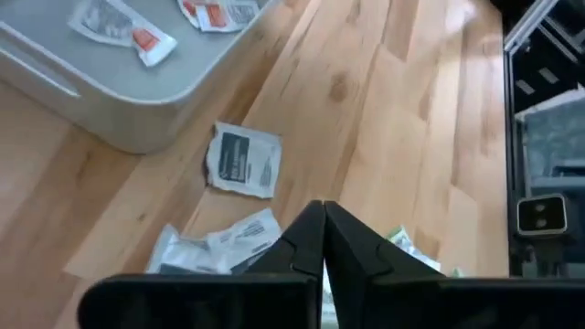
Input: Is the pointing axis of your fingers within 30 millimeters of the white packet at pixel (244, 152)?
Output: no
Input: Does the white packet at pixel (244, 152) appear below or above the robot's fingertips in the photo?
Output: In the photo, the white packet at pixel (244, 152) is above the robot's fingertips.
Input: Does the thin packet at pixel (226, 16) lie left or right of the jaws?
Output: It's left for the thin packet at pixel (226, 16).
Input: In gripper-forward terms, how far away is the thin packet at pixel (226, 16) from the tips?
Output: Approx. 17.4 centimeters.
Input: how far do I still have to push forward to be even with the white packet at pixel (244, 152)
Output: The white packet at pixel (244, 152) is 11.1 centimeters ahead.
